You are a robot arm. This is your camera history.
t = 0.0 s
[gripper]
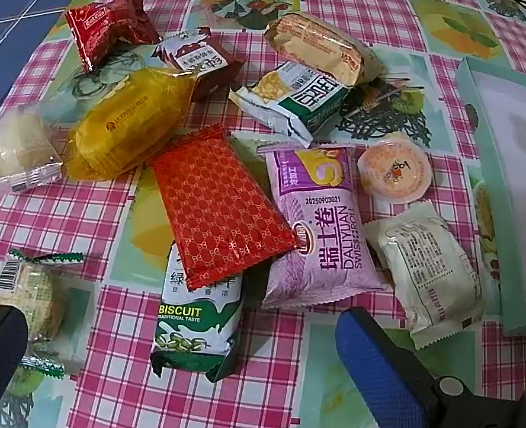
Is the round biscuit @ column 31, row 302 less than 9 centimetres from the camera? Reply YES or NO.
NO
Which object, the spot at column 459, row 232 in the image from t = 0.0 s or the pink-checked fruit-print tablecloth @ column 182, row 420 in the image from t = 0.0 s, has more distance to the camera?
the spot at column 459, row 232 in the image from t = 0.0 s
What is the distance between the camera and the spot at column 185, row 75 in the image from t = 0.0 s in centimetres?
23.1 centimetres
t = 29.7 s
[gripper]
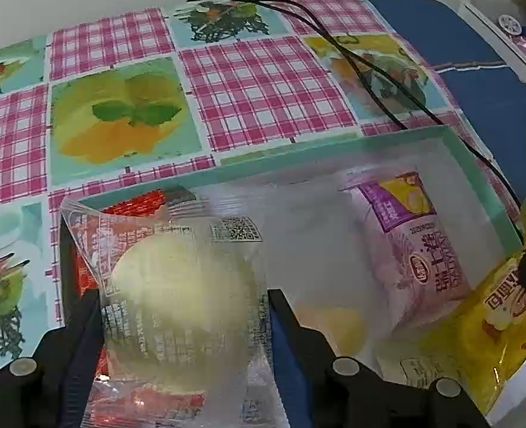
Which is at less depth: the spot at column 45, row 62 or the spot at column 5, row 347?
the spot at column 5, row 347
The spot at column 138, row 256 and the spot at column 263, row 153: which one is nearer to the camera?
the spot at column 138, row 256
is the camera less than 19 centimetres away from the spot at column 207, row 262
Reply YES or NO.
YES
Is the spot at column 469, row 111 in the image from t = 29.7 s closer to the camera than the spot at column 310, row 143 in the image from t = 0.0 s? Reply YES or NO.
NO
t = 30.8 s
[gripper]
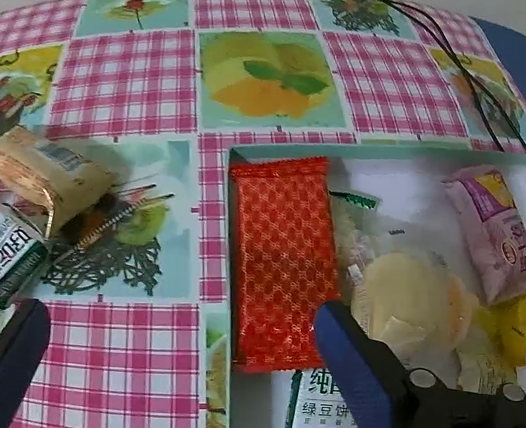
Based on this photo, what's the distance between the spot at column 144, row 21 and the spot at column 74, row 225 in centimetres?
21.5 centimetres
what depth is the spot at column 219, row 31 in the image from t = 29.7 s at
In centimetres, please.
32.2 centimetres
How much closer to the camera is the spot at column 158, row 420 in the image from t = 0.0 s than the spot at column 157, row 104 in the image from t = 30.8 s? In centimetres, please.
9.6 centimetres
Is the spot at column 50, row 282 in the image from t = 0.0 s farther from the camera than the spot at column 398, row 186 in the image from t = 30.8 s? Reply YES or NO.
NO
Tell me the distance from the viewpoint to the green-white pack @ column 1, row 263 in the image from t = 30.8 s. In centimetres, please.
17.4 centimetres
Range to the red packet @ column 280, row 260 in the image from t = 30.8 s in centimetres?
19.3 centimetres
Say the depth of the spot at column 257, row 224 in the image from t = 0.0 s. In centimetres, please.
19.1 centimetres
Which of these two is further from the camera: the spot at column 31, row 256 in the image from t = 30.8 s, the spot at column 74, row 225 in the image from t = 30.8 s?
the spot at column 74, row 225 in the image from t = 30.8 s
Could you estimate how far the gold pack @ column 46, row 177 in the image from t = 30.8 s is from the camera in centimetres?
18.8 centimetres
